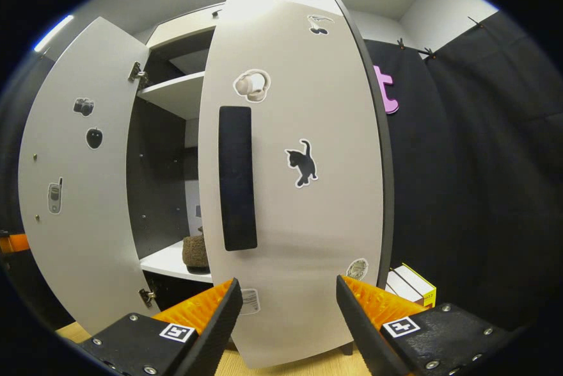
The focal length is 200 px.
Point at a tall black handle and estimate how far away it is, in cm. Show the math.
Pixel: (244, 200)
Endpoints: (219, 179), (252, 177)
Size in the image = sqrt((252 - 219)^2 + (179 - 177)^2) = 33 px
Real size: about 3.5 cm
Distance = focal length * real size / size in the image = 200 * 3.5 / 33 = 21.2 cm
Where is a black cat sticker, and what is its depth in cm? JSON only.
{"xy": [301, 161], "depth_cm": 27.1}
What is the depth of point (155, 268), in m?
0.35
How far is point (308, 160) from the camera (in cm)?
27.2
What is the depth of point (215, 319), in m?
0.09
